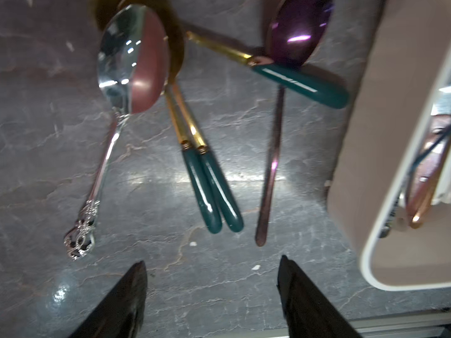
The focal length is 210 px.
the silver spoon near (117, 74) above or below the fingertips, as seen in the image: above
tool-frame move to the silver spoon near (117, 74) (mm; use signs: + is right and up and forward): [-55, 71, 63]
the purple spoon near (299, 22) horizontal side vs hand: right
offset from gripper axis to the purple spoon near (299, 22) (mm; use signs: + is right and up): [52, 97]
